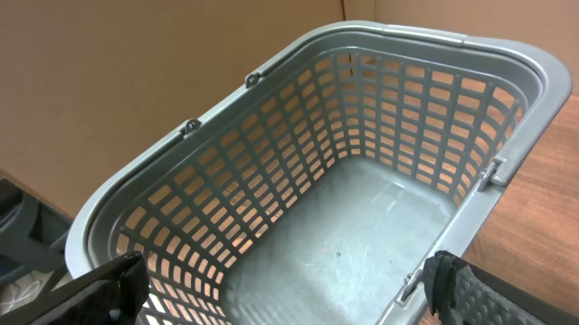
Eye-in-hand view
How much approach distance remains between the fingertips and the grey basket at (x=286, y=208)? Approximately 13.8 in.
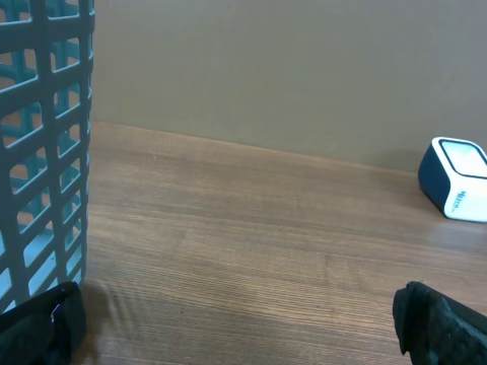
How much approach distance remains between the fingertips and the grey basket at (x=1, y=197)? Approximately 1.9 in.
